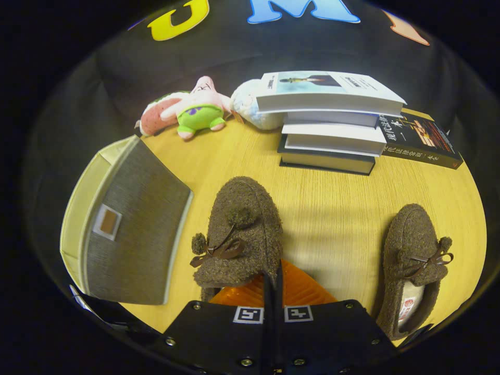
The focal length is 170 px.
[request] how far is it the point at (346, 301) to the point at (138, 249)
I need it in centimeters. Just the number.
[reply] 24.6
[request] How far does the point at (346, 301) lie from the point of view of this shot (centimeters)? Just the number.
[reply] 5.6
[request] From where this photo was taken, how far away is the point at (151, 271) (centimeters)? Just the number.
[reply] 20.0
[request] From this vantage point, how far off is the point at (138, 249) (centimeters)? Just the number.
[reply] 18.7
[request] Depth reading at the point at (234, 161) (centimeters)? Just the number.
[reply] 35.5
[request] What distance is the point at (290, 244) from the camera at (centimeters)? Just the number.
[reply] 22.3
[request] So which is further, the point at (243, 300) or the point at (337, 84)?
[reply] point at (337, 84)
